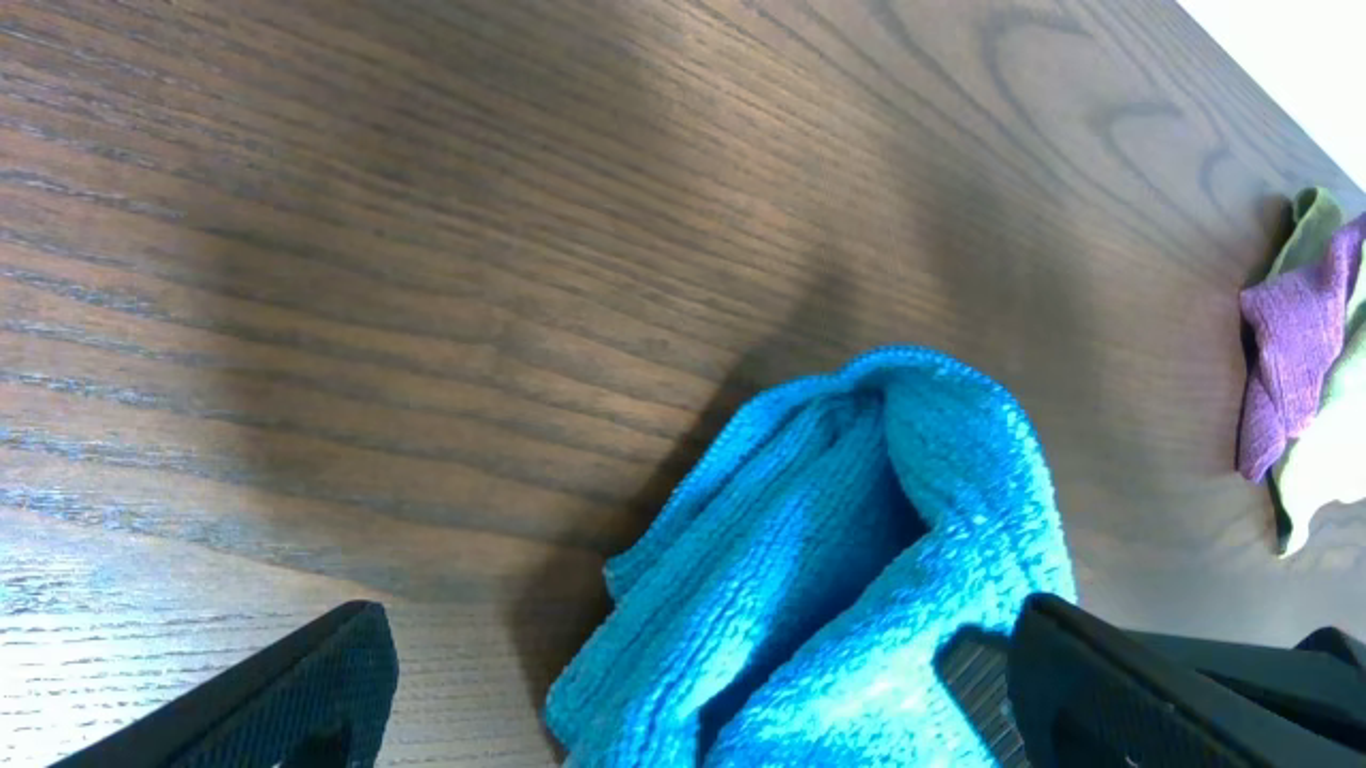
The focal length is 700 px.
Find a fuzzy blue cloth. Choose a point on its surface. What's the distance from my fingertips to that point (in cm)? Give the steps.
Where the fingertips would meet: pixel (681, 630), depth: about 9.5 cm
Fuzzy blue cloth: pixel (850, 536), depth: about 17.9 cm
Ahead = object depth - fingertip depth = 17.9 - 9.5 = 8.4 cm
Right of the fingertips: about 4.3 cm
Down from the fingertips: about 0.5 cm
Straight-line distance = sqrt(ahead^2 + right^2 + down^2) = sqrt(8.4^2 + 4.3^2 + 0.5^2) = 9.4 cm
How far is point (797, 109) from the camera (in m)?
0.25
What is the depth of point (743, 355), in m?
0.24
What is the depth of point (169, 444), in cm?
15.2
